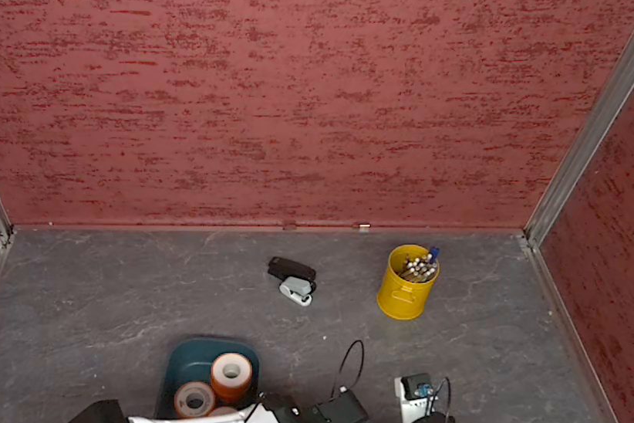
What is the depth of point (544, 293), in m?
1.17
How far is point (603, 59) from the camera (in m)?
0.96
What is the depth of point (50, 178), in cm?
117.0
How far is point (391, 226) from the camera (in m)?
1.27
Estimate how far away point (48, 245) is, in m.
1.20
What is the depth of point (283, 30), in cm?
91.3
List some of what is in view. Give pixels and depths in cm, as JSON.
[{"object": "yellow pen cup", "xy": [411, 271], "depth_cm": 94.4}, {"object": "black white stapler", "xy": [298, 285], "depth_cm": 109.3}]
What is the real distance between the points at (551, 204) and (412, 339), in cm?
45.5
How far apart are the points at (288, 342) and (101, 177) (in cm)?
52.1
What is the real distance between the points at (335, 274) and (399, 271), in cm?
17.0
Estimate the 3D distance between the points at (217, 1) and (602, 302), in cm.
88.5
